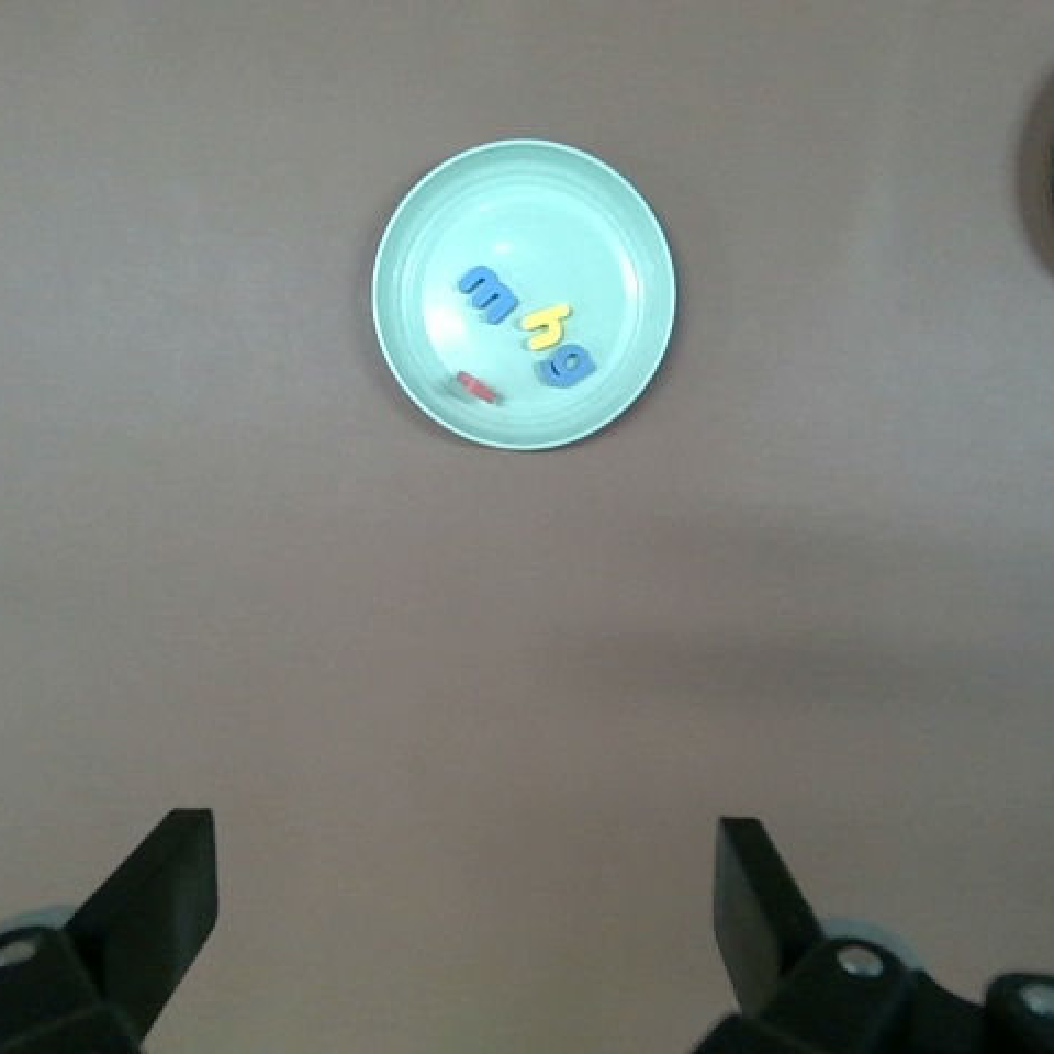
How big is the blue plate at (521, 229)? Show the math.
True span ≈ 19.9 cm
Edges: (524, 141), (524, 449)
Span in pixels = 449 - 141 = 308 px
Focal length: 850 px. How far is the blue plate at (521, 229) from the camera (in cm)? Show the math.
Depth = focal length × true span / span in pixels = 850 × 19.9 / 308 = 54.9 cm
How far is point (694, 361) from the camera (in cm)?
59.3
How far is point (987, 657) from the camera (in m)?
0.630
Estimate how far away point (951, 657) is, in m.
0.629
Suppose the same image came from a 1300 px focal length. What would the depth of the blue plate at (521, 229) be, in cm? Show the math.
Depth = focal length × true span / span in pixels = 1300 × 19.9 / 308 = 84.0 cm
